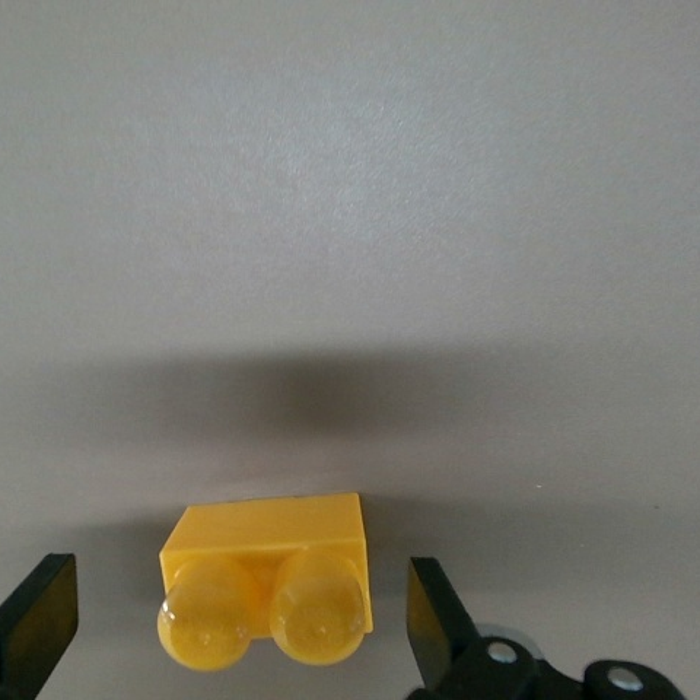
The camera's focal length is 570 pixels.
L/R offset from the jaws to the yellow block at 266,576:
Right 0.6cm
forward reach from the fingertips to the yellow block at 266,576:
0.6cm
